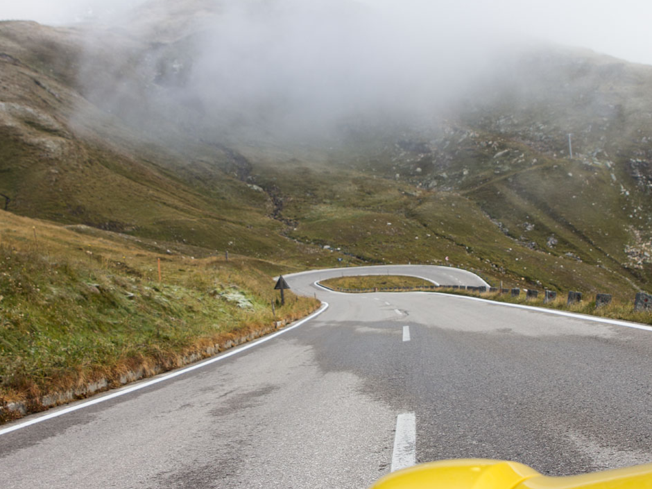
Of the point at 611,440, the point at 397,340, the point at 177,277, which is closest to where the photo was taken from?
the point at 611,440

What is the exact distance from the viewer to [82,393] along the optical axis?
6.78m

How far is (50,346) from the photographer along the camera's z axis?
25.6 feet

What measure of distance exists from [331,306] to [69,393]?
769 inches

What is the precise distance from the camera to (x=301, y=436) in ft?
13.0

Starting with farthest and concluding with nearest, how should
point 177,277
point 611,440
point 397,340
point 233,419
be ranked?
point 177,277, point 397,340, point 233,419, point 611,440

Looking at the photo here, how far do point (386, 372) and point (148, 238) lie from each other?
77072 millimetres

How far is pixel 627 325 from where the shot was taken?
7936 mm

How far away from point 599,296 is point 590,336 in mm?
4147

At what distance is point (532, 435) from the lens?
334cm

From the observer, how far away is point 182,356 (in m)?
9.06

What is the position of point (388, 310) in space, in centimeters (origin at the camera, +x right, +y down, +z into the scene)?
(282, 297, 1843)

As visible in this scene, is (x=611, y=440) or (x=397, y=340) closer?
(x=611, y=440)

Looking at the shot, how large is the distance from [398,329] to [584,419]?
771 centimetres

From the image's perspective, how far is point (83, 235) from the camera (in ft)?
164

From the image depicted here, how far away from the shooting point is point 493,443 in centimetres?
323

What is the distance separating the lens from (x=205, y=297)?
51.0ft

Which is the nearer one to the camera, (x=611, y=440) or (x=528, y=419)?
(x=611, y=440)

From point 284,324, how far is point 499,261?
2691 inches

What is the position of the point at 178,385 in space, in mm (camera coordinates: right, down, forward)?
(-2362, 2286, 6911)

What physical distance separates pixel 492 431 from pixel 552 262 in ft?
274

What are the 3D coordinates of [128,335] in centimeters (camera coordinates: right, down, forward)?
(-439, 205, 965)

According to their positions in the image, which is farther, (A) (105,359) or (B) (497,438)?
(A) (105,359)
